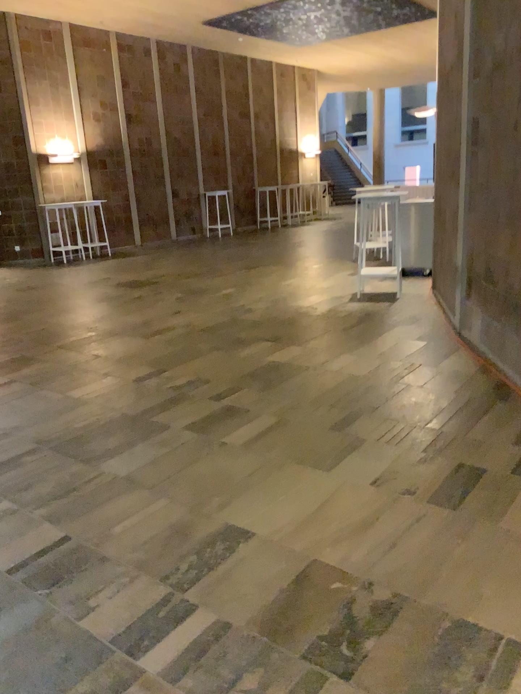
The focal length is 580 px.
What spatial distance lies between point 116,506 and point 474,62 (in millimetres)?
3928

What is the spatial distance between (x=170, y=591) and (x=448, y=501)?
1294mm

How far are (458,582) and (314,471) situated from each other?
1.00m

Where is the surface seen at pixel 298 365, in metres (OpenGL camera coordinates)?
(0.31, -0.21, -4.60)

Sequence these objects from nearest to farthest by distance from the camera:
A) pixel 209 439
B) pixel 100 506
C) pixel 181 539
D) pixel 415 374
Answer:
pixel 181 539 → pixel 100 506 → pixel 209 439 → pixel 415 374

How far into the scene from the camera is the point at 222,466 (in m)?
3.08

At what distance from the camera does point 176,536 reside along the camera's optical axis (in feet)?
8.12

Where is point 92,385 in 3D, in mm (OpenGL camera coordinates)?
(-1271, -347, -4387)

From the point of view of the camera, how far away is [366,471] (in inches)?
116

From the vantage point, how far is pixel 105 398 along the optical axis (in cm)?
411

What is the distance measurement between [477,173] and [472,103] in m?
0.52

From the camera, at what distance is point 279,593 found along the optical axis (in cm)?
210

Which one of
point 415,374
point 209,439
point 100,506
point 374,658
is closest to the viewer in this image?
point 374,658

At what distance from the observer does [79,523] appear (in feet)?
8.54

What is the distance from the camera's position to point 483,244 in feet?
15.0

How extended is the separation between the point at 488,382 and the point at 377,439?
4.05 ft

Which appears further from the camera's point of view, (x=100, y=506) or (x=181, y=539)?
(x=100, y=506)

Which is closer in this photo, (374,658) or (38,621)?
(374,658)

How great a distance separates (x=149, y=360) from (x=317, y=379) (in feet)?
4.89

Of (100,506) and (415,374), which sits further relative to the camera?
(415,374)

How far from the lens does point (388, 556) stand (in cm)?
228

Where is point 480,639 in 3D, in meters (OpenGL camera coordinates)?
(0.71, -0.96, -1.85)

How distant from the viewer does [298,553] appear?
91.7 inches
